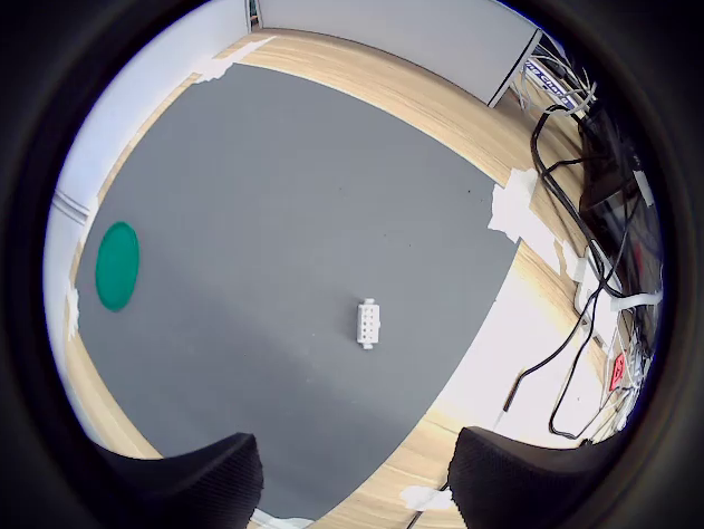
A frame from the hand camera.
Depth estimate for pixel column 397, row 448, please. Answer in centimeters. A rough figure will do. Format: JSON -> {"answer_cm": 19}
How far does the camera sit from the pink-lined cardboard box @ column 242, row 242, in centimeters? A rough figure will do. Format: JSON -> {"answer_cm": null}
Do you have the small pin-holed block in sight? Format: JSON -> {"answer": true}
